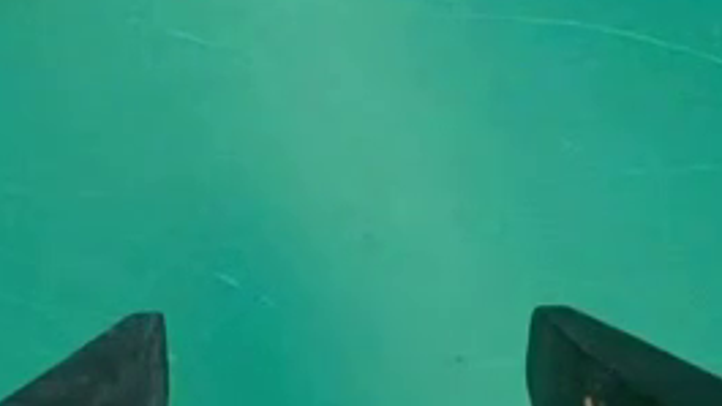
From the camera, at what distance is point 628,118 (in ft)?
1.03

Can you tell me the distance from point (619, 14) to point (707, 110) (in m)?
0.04

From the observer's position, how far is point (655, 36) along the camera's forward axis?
1.039 feet

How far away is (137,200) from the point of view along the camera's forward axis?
11.32 inches

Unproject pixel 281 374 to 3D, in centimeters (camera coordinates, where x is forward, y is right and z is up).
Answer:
(28.9, -2.7, -5.7)

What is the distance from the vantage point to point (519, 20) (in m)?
0.31

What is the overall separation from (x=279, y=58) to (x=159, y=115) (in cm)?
4.5

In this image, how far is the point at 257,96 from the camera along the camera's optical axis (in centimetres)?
29.6

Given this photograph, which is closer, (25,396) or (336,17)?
(25,396)

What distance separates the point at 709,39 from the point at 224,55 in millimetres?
168

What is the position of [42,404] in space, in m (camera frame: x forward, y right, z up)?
(0.076, -0.029, -0.018)

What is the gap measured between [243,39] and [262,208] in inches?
2.30

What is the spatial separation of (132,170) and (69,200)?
23 millimetres

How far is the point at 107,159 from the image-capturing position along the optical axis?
11.32 inches

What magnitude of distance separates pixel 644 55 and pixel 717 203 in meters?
0.06

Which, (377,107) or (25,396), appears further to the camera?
(377,107)

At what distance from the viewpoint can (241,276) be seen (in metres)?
0.29

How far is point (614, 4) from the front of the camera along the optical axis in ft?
1.04

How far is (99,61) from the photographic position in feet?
0.95

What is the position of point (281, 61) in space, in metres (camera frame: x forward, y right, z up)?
(0.299, -0.028, 0.048)
